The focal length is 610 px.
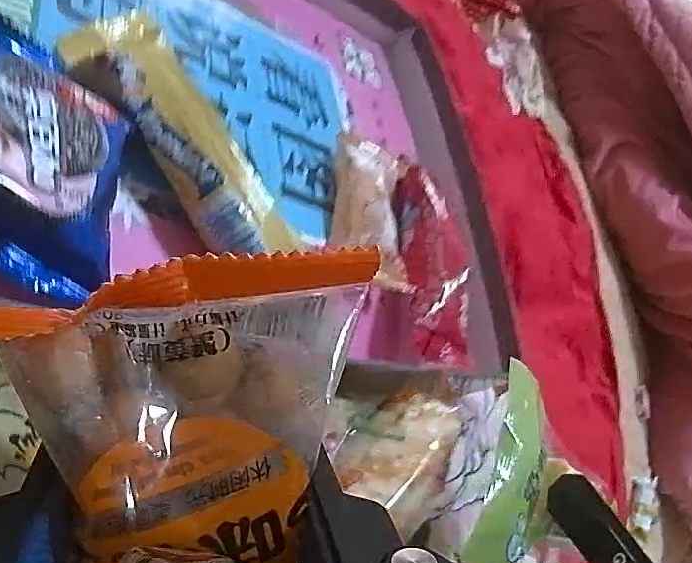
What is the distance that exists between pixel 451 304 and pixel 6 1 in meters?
0.206

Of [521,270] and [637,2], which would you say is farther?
[637,2]

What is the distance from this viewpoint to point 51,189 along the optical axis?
0.134 m

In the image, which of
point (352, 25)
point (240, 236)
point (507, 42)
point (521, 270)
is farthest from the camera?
point (507, 42)

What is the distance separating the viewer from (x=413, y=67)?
0.358 metres

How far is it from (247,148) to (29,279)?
0.119 metres

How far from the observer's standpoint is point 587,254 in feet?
1.726

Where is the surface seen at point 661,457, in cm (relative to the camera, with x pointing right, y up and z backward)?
(36.1, -18.4, -59.4)

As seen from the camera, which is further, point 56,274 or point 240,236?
point 240,236

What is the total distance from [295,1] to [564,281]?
29.4cm

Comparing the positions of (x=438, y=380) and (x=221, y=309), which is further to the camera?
(x=438, y=380)

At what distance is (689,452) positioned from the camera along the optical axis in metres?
0.576

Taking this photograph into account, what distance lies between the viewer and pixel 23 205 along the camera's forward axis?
12.5 cm

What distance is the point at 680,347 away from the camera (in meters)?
0.651

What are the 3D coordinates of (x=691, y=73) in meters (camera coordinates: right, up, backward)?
(0.441, 0.244, -0.636)

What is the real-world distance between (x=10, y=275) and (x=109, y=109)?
0.192 feet

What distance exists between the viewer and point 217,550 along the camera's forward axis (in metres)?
0.093

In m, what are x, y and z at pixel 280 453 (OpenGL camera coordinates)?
(-0.010, -0.027, -0.095)

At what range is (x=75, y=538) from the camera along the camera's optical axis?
8.7cm

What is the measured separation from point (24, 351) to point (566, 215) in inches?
20.76

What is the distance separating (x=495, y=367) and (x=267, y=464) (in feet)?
0.707

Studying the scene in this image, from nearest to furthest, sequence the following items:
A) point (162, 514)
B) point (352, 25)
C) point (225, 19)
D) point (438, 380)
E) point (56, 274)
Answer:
point (162, 514), point (56, 274), point (438, 380), point (225, 19), point (352, 25)

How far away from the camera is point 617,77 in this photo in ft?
2.373
